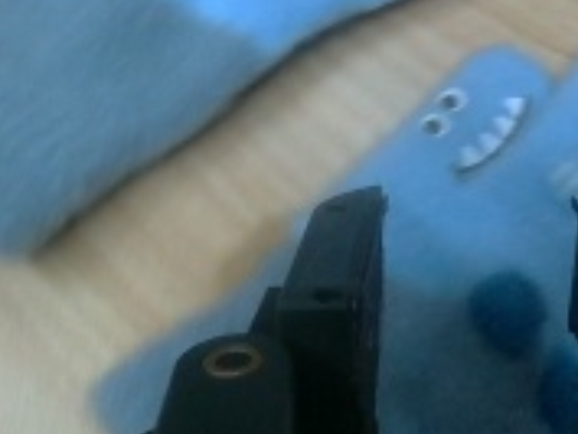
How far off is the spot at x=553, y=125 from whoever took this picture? 13.9 centimetres.
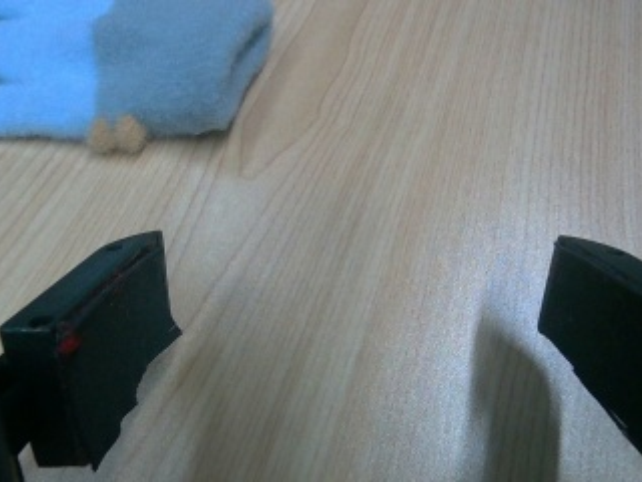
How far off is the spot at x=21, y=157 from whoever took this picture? 13.8 centimetres.
